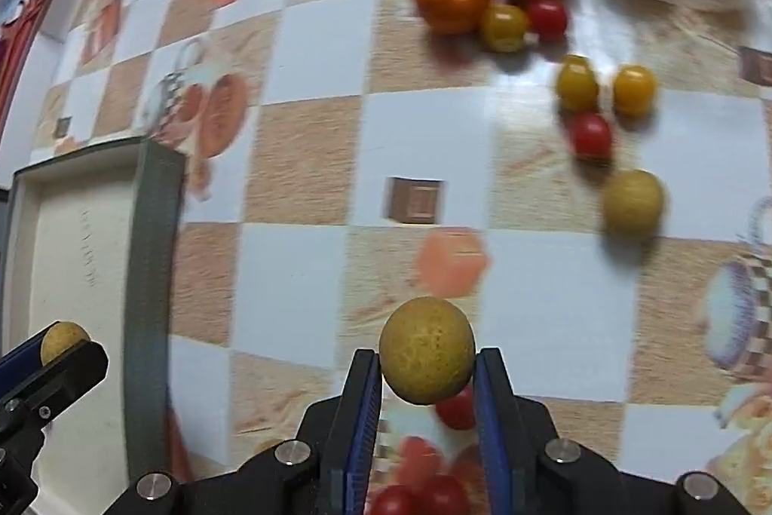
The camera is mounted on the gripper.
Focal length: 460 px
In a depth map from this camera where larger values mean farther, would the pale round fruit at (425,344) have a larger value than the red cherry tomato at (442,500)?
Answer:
no
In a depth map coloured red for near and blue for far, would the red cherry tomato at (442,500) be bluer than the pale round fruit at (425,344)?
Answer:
yes
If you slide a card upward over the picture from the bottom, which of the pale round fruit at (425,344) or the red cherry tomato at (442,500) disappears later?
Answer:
the pale round fruit
